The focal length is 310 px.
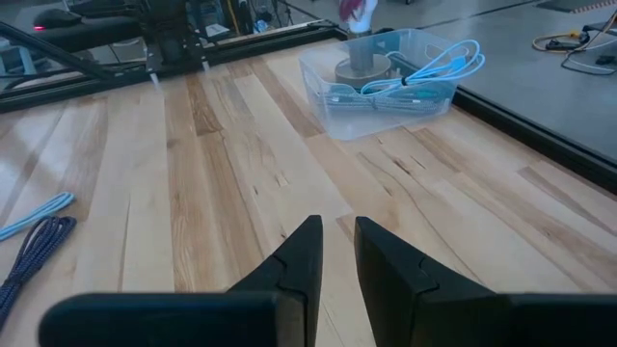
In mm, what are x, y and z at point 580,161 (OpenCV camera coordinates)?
(270, -14, 307)

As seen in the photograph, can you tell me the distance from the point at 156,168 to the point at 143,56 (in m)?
0.438

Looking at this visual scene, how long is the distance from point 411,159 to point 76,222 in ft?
1.217

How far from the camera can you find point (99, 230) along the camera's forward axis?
318 millimetres

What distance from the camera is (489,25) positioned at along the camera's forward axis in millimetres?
2922

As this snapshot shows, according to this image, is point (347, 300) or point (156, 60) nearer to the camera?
point (347, 300)

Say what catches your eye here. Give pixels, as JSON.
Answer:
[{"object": "light blue cable", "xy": [439, 68]}]

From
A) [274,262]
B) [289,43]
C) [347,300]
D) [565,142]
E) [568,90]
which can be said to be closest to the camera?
[274,262]

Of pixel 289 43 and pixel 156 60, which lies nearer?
pixel 156 60

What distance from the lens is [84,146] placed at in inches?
17.78

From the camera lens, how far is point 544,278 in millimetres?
233

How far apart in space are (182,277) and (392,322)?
0.239 metres

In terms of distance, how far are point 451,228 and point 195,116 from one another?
15.68 inches

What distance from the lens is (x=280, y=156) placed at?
385 mm

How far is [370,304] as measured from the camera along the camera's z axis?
0.285 ft

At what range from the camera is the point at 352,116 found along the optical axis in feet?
1.244

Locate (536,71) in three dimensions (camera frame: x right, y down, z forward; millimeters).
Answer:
(1575, -716, 2141)

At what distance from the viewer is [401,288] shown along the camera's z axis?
6.6 centimetres
